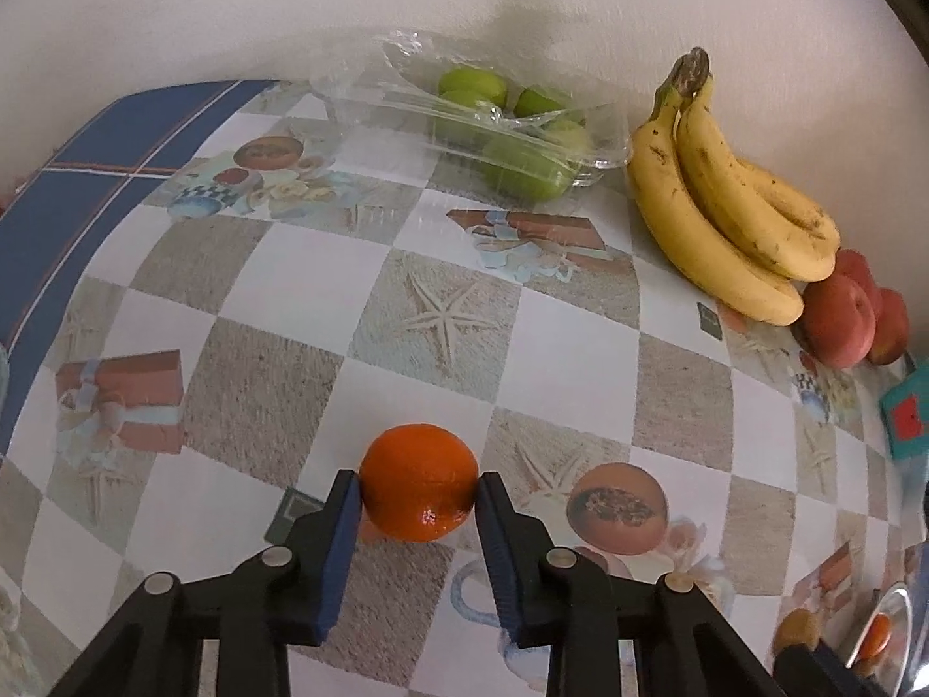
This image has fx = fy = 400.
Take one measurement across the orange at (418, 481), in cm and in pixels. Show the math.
True size ≈ 3.8 cm
Opposite edges: (418, 423), (418, 541)
Apparent size = 541 − 423 = 118 px
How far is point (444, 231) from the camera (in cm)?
20.4
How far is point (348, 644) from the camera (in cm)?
12.7
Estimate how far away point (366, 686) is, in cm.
12.0
